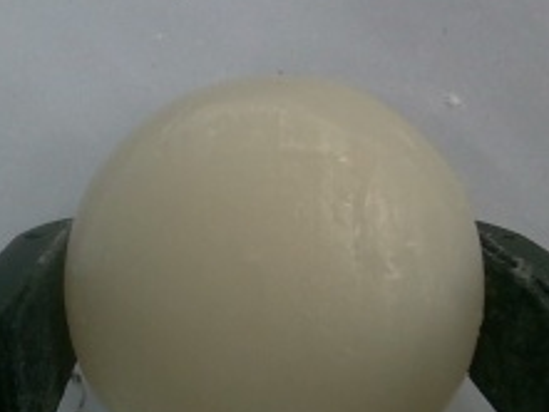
how about the spot at [209, 1], is it farther than 6 cm from the camera
True or false? -> True.
Does the spot at [530, 266] sit beyond the 4 cm mark from the camera? True or false? -> True.
How far does the spot at [294, 261] lie from the point of view of this shot? -> Approximately 6.8 cm.
Looking at this photo, what's the depth of the spot at [532, 234]? -> Approximately 11.6 cm.
Tell me how far into the scene the spot at [353, 376] sits, measured from the camera. -> Approximately 7.0 cm.
How far away does the spot at [383, 227] sit from the point where this was shot? -> Approximately 7.0 cm.
Any idea how far the spot at [383, 227] is from the spot at [532, 234]? -> Approximately 6.0 cm.
How far does the spot at [165, 244] lie from the point of view of this shot? -> Approximately 6.8 cm.
